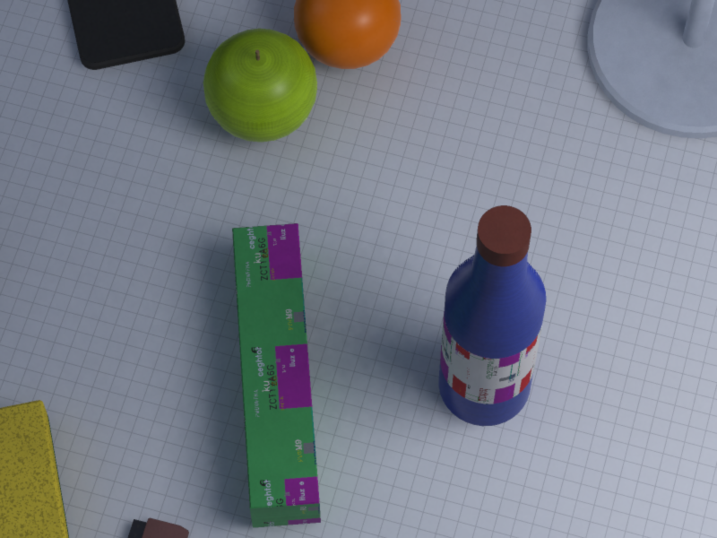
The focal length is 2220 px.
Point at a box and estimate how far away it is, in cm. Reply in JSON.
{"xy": [275, 377], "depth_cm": 140.3}
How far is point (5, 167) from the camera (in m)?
1.511
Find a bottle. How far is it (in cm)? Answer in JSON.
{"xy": [492, 323], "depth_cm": 129.4}
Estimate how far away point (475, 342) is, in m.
1.312
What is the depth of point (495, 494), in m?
1.412
